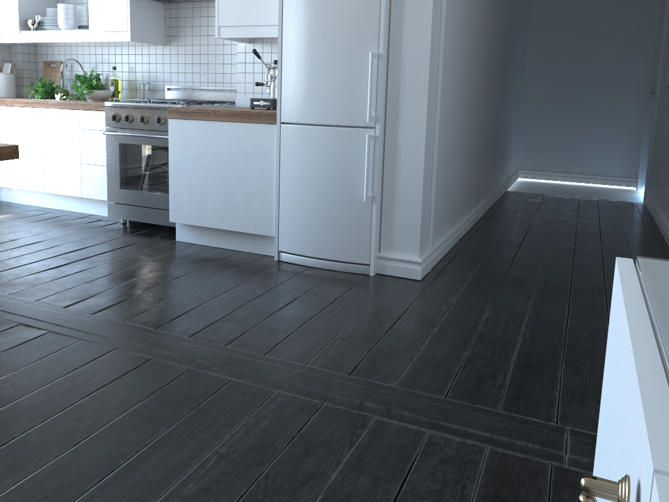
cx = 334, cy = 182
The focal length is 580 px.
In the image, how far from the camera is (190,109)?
3535mm

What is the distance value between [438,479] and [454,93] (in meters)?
2.53

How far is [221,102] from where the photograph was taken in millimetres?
4178

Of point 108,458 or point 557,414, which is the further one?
point 557,414

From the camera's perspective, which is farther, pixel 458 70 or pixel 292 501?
pixel 458 70

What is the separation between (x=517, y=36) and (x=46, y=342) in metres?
5.55

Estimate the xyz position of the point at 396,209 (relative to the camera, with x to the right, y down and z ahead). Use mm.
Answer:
(339, 149, 3154)

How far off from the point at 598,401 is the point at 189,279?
1.99m

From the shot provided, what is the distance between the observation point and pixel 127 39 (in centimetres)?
426

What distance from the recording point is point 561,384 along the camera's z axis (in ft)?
6.62

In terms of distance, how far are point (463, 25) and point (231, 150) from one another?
1.66m

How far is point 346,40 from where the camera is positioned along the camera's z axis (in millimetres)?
3053

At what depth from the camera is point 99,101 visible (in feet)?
14.8

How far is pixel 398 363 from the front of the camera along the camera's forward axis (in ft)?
7.02

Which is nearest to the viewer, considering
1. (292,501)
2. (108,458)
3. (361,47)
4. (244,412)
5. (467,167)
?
(292,501)

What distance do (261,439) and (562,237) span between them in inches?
127

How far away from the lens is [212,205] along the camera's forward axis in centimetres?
357

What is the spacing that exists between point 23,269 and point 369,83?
211 centimetres

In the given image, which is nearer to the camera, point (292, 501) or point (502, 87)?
point (292, 501)

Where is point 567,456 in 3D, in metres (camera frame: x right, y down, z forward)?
(0.65, 0.76, 1.60)

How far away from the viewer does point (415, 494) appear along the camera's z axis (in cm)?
143

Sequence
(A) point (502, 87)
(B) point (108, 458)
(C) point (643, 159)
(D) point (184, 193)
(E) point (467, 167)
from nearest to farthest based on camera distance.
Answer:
(B) point (108, 458)
(D) point (184, 193)
(E) point (467, 167)
(A) point (502, 87)
(C) point (643, 159)

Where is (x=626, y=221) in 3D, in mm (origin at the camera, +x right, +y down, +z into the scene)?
(2485, 336, 4890)
